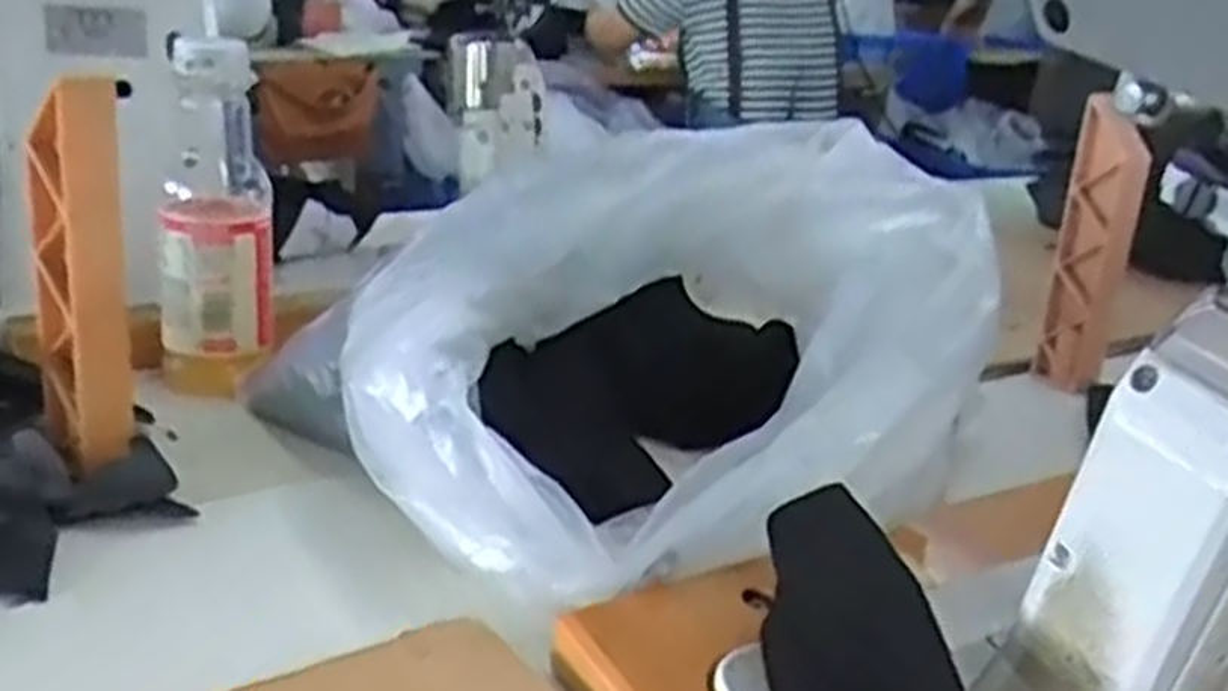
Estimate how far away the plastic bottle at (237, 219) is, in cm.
71.7
